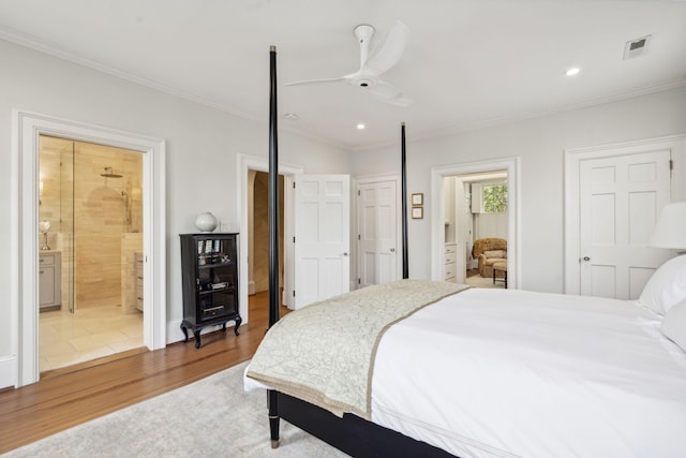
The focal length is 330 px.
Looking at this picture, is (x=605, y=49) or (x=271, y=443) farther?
(x=605, y=49)

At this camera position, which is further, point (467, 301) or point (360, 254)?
point (360, 254)

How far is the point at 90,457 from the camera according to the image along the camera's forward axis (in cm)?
169

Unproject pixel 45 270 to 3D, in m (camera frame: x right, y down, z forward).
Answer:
(-4.22, 0.59, 4.64)

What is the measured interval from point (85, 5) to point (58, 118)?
0.98m

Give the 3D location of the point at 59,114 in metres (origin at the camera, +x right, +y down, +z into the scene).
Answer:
(-2.28, -0.92, 2.63)

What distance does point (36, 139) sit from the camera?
254 cm

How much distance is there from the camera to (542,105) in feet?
12.2

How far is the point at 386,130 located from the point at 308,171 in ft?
4.22

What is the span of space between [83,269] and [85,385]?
11.3 feet

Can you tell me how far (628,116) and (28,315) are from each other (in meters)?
5.76

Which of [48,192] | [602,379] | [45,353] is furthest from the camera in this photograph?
[48,192]

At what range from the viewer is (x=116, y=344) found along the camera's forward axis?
130 inches

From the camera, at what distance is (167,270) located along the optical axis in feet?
10.9

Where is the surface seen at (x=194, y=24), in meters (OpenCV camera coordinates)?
(-1.03, -1.42, 2.27)

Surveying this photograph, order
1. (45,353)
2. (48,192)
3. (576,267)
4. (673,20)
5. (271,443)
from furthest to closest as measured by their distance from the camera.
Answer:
(48,192)
(576,267)
(45,353)
(673,20)
(271,443)

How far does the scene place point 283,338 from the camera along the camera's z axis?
5.40 ft

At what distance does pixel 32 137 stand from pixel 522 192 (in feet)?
15.9

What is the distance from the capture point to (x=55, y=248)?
490 centimetres

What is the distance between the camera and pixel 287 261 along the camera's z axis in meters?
4.90

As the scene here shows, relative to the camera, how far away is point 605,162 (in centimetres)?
358

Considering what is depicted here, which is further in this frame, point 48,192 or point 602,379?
point 48,192

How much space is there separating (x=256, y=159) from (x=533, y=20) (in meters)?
3.07
